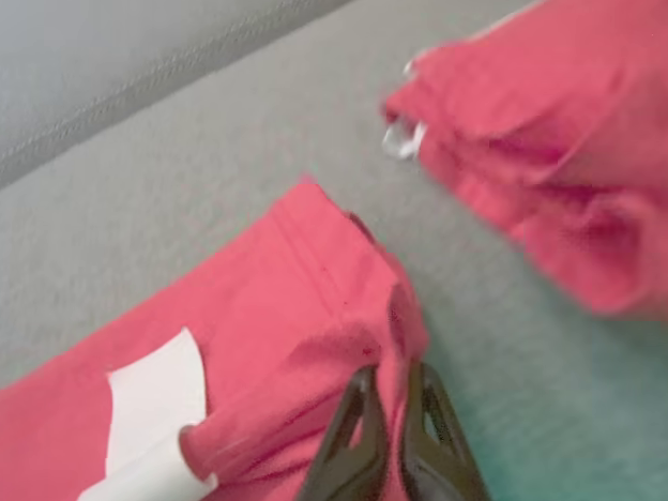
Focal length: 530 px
Q: Which one's further back, the spot at pixel (x=315, y=263) or the spot at pixel (x=644, y=273)? Tell me briefly.
A: The spot at pixel (x=315, y=263), it's more distant.
Q: Which one's further back, the spot at pixel (x=565, y=109) or the spot at pixel (x=211, y=394)? Tell me briefly.
A: The spot at pixel (x=211, y=394), it's more distant.
Q: Which one's further back, the spot at pixel (x=383, y=268) or the spot at pixel (x=664, y=422)? Tell me briefly.
A: The spot at pixel (x=383, y=268), it's more distant.
Q: Is the spot at pixel (x=664, y=45) in excess of 6 cm from the lens? True or false?
A: True.
Q: Could you work out the distance between the spot at pixel (x=664, y=45) and the spot at pixel (x=664, y=422)? Tell me briefly.
A: Around 8.9 cm, point to point.
Q: Let me check the distance from the spot at pixel (x=383, y=268) to the spot at pixel (x=211, y=394). Tell me briefly.
A: Looks like 5.8 cm.
